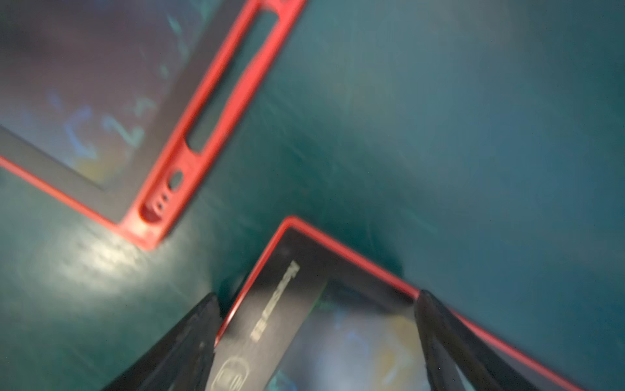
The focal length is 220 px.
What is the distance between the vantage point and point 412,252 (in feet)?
0.325

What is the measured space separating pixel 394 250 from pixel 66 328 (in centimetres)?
14.2

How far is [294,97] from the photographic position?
0.288 ft

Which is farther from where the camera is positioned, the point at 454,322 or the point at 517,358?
the point at 517,358

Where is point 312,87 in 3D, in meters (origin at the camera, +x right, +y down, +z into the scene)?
(-0.001, -0.036, 0.088)

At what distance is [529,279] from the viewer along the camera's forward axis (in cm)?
10.5

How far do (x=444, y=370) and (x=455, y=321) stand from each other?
0.76 inches

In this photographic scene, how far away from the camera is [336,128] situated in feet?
0.296

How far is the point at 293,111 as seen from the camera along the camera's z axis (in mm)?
88

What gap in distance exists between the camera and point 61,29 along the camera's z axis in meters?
0.077

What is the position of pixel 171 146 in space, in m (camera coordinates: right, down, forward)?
(-0.055, -0.013, 0.085)

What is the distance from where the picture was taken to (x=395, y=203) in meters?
0.096

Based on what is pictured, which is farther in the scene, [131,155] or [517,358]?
[517,358]

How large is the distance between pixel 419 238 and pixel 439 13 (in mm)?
87

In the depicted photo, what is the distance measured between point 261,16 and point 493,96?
100 millimetres

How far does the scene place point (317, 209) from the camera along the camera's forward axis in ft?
0.307
